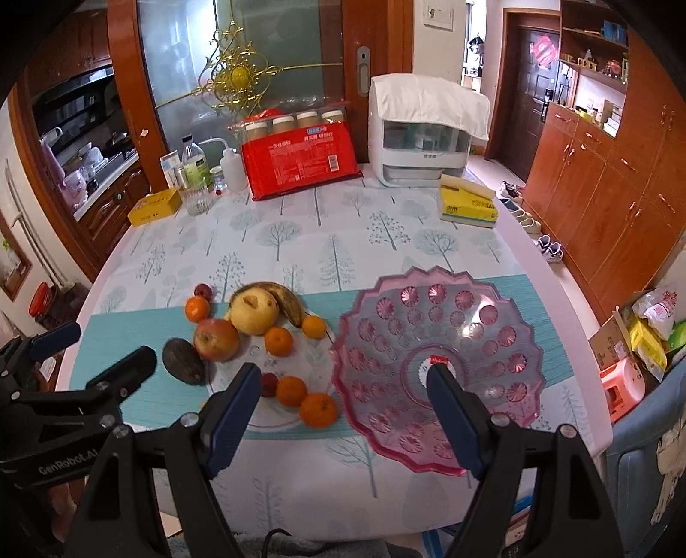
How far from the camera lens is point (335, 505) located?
0.762 ft

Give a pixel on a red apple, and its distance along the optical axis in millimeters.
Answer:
(215,339), 320 millimeters

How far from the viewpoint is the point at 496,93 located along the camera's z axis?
1961mm

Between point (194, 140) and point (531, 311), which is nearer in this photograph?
point (531, 311)

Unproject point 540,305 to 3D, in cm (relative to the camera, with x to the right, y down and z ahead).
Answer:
(37.0, 1.9, 39.0)

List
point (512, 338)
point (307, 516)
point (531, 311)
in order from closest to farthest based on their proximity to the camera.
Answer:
point (307, 516) < point (512, 338) < point (531, 311)

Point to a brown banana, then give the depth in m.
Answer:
[285,299], 0.386 m

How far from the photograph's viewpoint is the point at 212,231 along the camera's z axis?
21.69 inches

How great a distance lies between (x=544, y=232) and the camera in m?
1.63

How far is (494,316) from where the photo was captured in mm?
330

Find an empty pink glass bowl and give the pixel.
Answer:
[437,355]

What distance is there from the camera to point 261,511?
0.22m

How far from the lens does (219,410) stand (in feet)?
0.26

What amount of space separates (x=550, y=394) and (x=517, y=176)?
3.09 m

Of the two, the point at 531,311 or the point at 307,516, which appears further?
the point at 531,311

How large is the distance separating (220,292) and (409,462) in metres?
0.40

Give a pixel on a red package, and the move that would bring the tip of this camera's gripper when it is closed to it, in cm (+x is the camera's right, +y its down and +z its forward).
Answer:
[300,161], offset (-10.6, -36.4, 44.7)

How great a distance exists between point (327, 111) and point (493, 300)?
0.59 metres

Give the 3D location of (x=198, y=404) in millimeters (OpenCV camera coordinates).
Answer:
(-207, 154, 309)

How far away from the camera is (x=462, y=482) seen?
9.31 inches

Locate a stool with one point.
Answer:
[622, 386]

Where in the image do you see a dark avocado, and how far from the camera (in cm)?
(183, 361), 30.3 cm

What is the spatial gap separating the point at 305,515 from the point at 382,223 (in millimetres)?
529
